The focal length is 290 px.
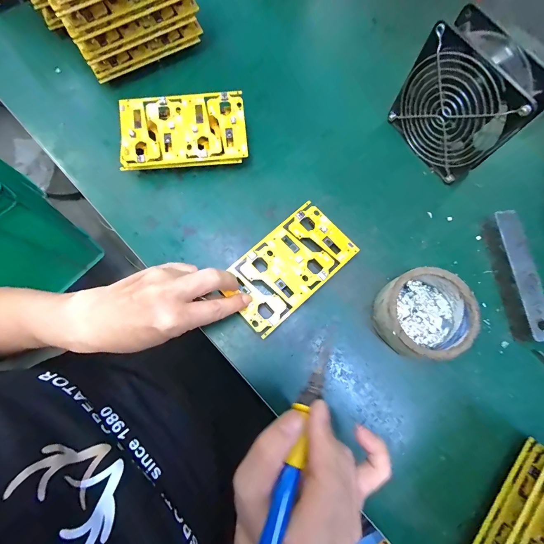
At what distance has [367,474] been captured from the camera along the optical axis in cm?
21.7

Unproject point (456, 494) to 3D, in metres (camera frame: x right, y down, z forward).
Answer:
(0.176, 0.213, 0.274)

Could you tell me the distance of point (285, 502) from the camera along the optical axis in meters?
0.184

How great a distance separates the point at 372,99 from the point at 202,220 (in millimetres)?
279

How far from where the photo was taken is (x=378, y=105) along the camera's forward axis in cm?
38.0

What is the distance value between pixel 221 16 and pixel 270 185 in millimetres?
272

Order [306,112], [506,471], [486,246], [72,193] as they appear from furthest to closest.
1. [72,193]
2. [306,112]
3. [486,246]
4. [506,471]

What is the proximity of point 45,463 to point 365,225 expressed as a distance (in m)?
0.356

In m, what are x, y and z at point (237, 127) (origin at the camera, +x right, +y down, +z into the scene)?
(-0.040, -0.164, 0.328)

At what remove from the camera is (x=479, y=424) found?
0.287 metres

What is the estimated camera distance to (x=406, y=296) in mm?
310

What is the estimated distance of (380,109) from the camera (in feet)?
1.238

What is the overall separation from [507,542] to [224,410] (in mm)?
271

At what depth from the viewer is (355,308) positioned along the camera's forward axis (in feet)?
1.024

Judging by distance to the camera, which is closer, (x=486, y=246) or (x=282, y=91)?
(x=486, y=246)

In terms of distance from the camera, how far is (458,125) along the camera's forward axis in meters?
0.295

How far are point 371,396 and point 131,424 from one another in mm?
247

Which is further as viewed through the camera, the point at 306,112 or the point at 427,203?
the point at 306,112

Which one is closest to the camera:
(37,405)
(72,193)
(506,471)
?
(37,405)

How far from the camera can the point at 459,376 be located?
297mm

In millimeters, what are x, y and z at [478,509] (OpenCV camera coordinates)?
(190, 218, 264)

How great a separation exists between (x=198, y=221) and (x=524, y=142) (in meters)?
0.421

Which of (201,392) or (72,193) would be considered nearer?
(201,392)
